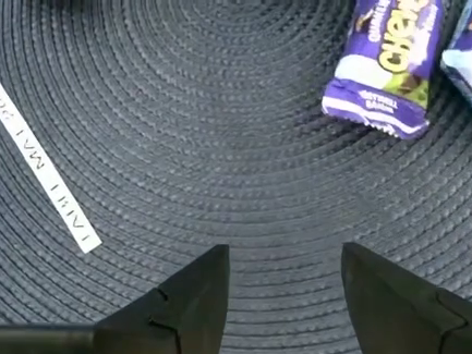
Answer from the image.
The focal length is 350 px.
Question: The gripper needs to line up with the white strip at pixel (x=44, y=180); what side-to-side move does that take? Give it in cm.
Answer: left 10.7

